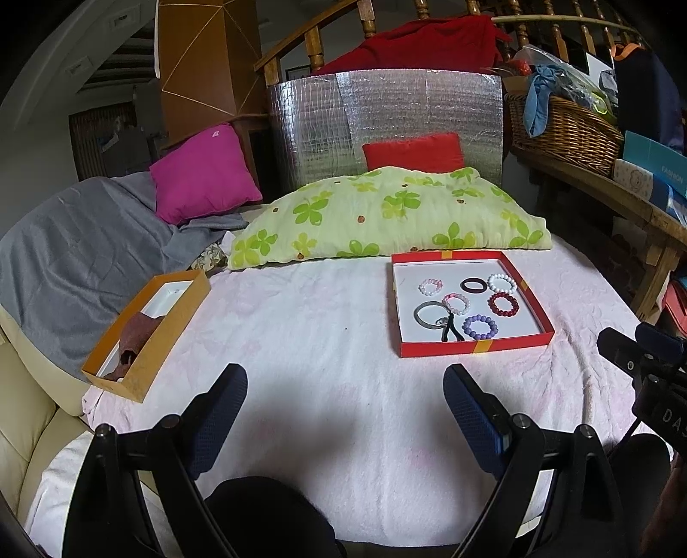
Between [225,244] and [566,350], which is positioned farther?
[225,244]

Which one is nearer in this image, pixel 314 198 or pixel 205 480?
pixel 205 480

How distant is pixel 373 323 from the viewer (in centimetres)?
45.0

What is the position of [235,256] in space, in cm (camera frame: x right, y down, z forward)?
(-29.3, -10.3, 66.7)

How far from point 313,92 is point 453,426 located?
4.032 feet

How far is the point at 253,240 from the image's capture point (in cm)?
67.4

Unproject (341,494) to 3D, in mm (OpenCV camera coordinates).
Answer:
(-2, 225, 235)

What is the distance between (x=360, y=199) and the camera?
644 mm

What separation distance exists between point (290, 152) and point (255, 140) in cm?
18.6

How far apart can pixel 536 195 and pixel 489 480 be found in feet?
4.204

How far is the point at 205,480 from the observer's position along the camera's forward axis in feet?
0.803

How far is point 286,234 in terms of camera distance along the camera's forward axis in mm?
649

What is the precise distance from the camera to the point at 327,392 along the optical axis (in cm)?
35.0

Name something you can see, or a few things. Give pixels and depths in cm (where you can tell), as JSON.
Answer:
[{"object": "green flowered pillow", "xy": [386, 215], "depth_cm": 61.0}, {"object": "orange box", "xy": [144, 338], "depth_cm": 41.6}, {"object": "red tray", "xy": [472, 347], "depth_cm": 34.9}, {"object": "silver foil panel", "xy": [386, 120], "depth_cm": 93.2}, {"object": "grey blanket", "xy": [86, 249]}, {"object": "grey bangle", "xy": [429, 314]}]

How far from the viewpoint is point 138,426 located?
311 mm

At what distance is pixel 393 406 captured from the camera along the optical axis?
1.045 ft

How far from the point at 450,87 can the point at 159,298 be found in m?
1.280

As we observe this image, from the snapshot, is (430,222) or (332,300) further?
(430,222)
